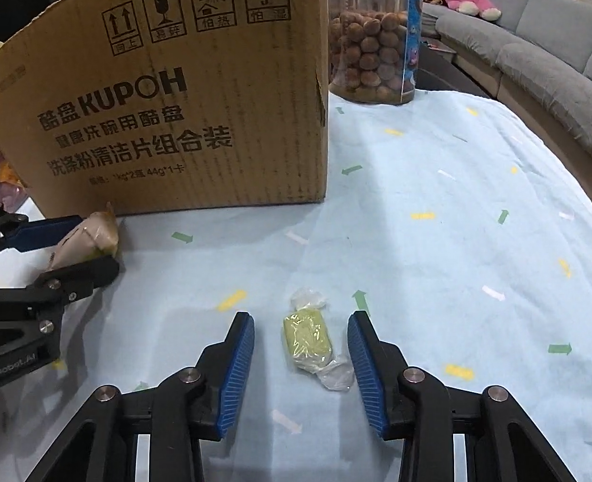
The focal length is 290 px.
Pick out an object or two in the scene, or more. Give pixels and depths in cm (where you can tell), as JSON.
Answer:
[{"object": "pink snack", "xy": [88, 240], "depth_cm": 13.9}, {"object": "small green wrapped candy", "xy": [306, 337], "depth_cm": 11.9}, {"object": "box", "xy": [176, 102], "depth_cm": 12.0}, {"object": "grey sofa", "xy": [581, 67]}]

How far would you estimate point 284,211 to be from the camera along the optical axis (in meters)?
0.175

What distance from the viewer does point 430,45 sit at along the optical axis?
4.171ft

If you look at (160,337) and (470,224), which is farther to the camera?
(470,224)

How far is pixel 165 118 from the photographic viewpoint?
0.414ft

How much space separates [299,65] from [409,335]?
127 mm

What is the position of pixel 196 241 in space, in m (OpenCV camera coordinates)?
(-0.058, 0.001, 0.165)

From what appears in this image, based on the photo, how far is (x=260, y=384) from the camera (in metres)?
0.112

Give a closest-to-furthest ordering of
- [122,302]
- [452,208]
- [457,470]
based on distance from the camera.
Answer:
[457,470] → [122,302] → [452,208]

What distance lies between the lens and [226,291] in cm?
14.2

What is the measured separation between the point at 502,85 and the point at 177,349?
131.7 centimetres

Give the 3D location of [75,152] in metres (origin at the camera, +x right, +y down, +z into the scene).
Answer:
(-0.135, -0.054, 0.136)

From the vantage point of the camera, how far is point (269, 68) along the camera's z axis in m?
0.109

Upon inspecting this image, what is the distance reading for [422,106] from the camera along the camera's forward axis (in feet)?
0.852

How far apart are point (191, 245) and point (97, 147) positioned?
83 millimetres

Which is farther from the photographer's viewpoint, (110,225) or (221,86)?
(110,225)

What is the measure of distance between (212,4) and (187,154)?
8.0cm

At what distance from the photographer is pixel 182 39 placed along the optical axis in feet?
0.314
